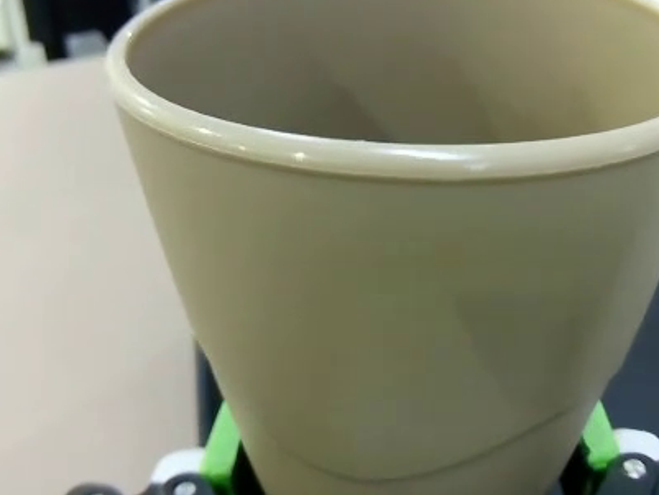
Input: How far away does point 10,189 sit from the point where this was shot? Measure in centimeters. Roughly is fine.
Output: 40 cm
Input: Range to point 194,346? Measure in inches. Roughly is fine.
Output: 11 in
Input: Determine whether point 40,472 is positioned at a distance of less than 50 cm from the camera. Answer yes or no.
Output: yes
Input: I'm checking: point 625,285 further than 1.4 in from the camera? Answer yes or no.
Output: yes
